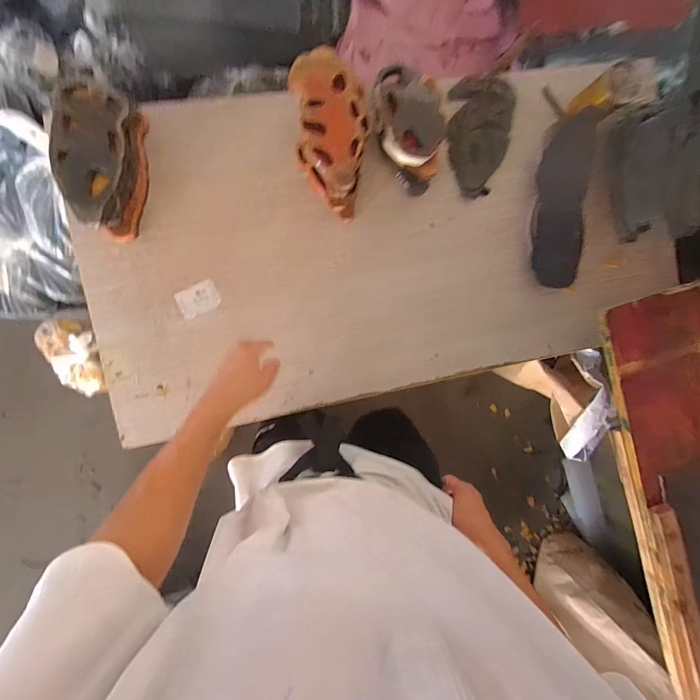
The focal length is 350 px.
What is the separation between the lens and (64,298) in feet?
3.055

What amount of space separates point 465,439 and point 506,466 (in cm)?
20.9

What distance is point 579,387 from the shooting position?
1.138 m

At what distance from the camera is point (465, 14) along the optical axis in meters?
1.254

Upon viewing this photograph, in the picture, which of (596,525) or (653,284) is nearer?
(653,284)

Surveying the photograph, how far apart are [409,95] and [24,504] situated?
1.876m

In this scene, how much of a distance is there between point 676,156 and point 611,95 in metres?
0.165

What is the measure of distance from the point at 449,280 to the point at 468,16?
1.217m

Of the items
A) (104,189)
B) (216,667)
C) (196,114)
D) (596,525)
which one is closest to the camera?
(216,667)

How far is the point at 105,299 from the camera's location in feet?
1.964

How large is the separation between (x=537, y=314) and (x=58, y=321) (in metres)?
1.264

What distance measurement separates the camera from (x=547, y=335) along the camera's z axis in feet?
2.404

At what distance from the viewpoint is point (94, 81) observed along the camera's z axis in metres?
1.070

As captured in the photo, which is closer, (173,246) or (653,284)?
(173,246)

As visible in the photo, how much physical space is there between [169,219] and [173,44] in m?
0.775

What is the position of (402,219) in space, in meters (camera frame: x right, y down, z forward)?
(0.105, -0.259, 0.692)

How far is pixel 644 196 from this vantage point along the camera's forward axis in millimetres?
692

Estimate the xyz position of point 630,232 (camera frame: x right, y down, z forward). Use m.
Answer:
(0.592, -0.248, 0.734)

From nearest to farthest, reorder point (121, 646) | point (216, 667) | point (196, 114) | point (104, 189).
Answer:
point (216, 667), point (121, 646), point (104, 189), point (196, 114)

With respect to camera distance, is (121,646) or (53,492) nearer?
(121,646)

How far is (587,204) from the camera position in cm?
80.3

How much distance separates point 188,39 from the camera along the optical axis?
3.259 ft

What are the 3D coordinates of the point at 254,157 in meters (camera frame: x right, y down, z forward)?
(-0.176, -0.357, 0.644)
